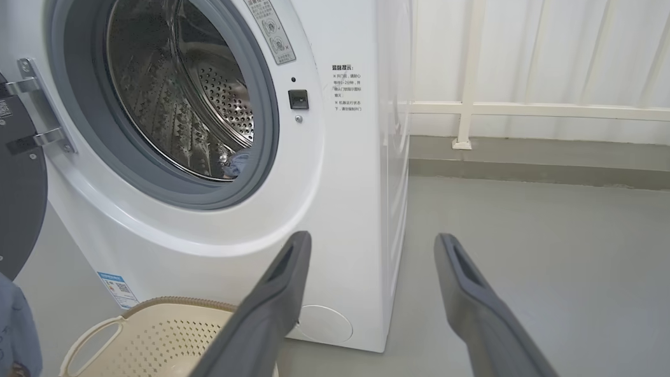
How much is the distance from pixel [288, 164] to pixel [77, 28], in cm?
32.6cm
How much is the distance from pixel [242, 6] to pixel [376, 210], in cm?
26.7cm
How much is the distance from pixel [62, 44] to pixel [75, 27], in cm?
2.8cm
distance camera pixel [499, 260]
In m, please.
0.716m
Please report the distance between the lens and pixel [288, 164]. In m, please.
0.410m
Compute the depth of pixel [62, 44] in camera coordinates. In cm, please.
41.1cm
